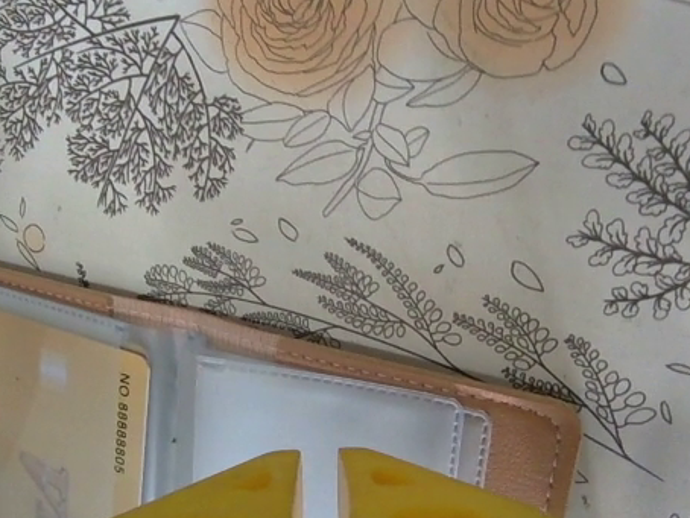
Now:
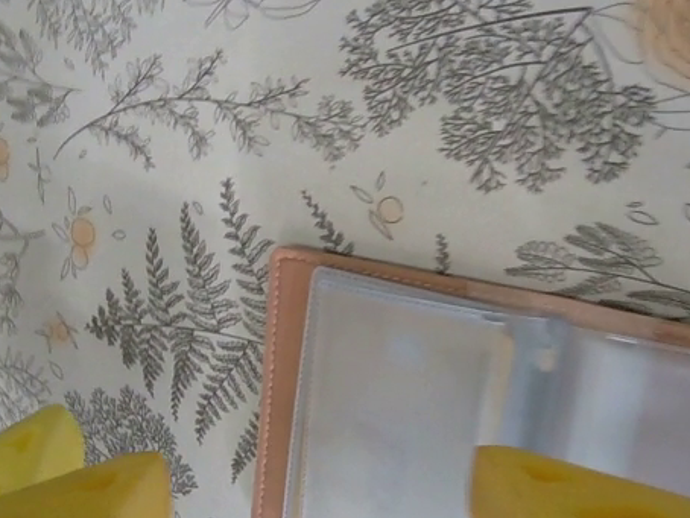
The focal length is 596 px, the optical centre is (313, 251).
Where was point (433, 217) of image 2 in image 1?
[71, 244]
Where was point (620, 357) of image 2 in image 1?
[243, 384]
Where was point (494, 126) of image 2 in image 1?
[111, 145]
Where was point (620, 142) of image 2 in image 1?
[218, 156]
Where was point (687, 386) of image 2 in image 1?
[302, 411]
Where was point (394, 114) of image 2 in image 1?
[26, 136]
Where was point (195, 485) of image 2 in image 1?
out of view
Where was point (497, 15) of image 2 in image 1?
[102, 26]
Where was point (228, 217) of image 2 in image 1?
out of view
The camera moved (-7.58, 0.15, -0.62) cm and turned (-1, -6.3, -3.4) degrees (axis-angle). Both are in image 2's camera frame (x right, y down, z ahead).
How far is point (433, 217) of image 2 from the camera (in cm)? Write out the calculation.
In image 1: (71, 244)
Lens distortion: small
Corrected for the turn = (71, 244) rotated by (1, 6.3, 3.4) degrees = (145, 222)
Disparity in x = 145 - 433 = -288 px
Pixels from centre = 145 - 313 = -168 px
Depth = (focal length * move right - pixels from centre * move ahead) / disparity = (596 * (-7.58) - (-168) * (-0.62)) / (-288) = (-4517.68 - 104.16) / (-288) = -4621.84 / (-288) = 16.0 cm
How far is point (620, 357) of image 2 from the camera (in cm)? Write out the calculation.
In image 1: (243, 384)
Lens distortion: small
Corrected for the turn = (243, 384) rotated by (1, 6.3, 3.4) degrees = (302, 370)
Disparity in x = 302 - 620 = -318 px
Pixels from centre = 302 - 313 = -11 px
Depth = (focal length * move right - pixels from centre * move ahead) / disparity = (596 * (-7.58) - (-11) * (-0.62)) / (-318) = (-4517.68 - 6.82) / (-318) = -4524.5 / (-318) = 14.2 cm
